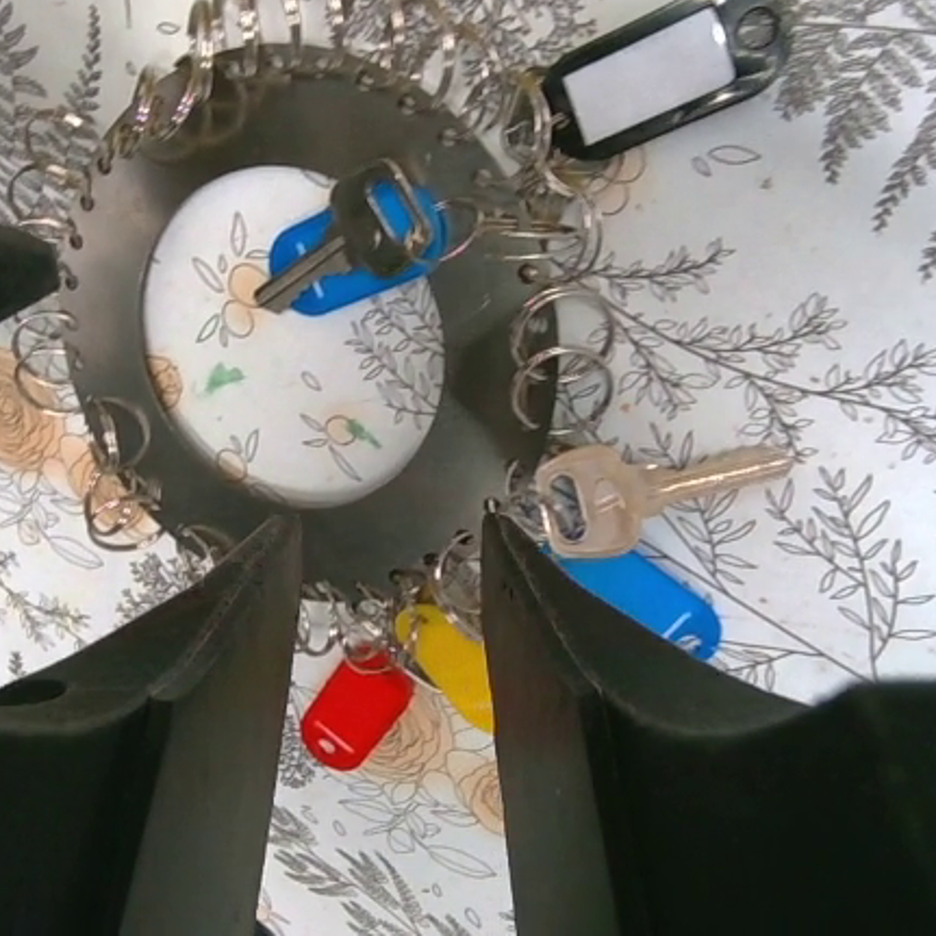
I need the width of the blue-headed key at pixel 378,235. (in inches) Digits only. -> 0.9
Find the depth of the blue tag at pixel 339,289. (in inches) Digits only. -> 8.0
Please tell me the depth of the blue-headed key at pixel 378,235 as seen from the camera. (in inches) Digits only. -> 7.5
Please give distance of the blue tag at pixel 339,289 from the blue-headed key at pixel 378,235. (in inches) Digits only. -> 0.7
